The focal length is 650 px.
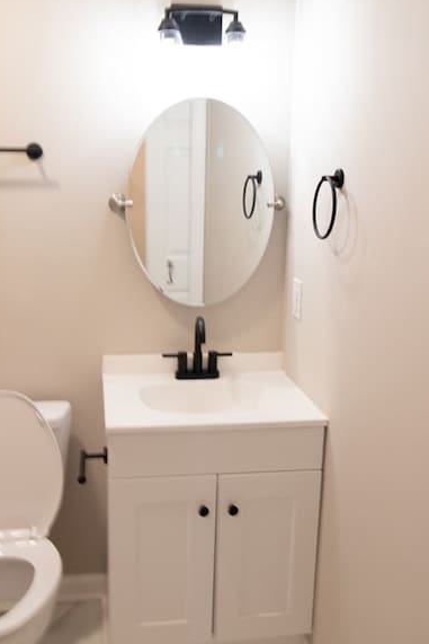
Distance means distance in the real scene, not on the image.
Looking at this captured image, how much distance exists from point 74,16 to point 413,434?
1.64m

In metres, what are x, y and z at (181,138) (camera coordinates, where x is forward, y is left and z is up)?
(2.18, 0.11, 0.62)

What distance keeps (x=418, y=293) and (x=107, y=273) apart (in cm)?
120

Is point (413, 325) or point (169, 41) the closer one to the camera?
point (413, 325)

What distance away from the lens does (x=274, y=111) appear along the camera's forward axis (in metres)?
2.23

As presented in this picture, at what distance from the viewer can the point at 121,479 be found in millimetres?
1858

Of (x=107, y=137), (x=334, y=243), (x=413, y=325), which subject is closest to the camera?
(x=413, y=325)

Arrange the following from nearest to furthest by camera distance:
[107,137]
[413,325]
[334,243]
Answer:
1. [413,325]
2. [334,243]
3. [107,137]

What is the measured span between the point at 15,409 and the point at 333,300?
1043 mm

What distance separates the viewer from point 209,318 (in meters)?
2.34

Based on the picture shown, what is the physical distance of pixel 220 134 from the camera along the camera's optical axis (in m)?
2.19

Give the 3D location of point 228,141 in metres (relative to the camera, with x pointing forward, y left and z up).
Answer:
(2.21, -0.05, 0.62)

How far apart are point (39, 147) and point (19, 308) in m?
0.54

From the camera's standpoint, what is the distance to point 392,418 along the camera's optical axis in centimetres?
146

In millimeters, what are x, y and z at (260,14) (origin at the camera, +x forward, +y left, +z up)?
(2146, -153, 1022)

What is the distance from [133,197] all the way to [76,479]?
3.40 ft

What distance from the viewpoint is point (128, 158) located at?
2.18m

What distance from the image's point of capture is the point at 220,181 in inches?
87.7

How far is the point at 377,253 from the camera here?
1530 mm

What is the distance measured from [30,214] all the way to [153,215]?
1.34ft

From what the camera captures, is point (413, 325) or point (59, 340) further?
point (59, 340)

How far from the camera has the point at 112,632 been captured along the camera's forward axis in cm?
195

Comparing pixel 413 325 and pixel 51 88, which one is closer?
pixel 413 325
